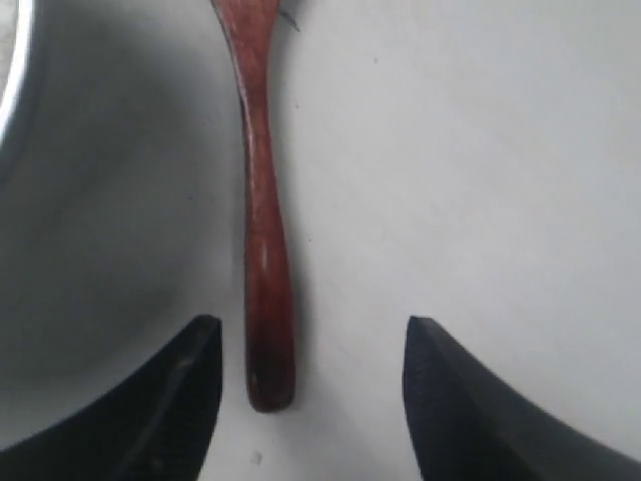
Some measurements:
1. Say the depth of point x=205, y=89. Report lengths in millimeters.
Roughly 155 mm
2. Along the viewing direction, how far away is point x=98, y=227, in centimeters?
Roughly 14.5 cm
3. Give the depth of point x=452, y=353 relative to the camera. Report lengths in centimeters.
Roughly 9.8 cm
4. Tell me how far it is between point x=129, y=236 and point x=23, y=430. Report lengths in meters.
Roughly 0.061 m
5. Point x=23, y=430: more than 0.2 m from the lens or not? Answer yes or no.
No
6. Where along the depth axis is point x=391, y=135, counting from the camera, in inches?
Roughly 6.9 in
